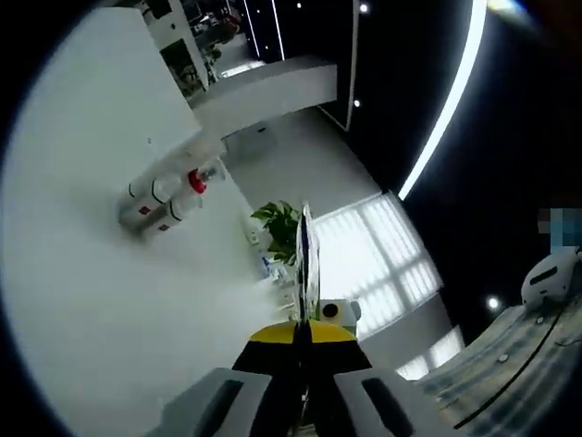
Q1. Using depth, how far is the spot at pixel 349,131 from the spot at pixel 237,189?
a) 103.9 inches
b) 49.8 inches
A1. a) 103.9 inches

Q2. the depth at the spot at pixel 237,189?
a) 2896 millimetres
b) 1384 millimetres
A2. b) 1384 millimetres

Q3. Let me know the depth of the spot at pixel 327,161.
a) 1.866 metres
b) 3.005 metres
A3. b) 3.005 metres

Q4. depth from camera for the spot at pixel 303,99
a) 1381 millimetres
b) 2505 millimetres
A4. b) 2505 millimetres

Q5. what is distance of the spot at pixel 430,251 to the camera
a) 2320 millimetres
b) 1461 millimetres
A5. a) 2320 millimetres

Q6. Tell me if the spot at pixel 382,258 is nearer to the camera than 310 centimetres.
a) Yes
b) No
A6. a) Yes

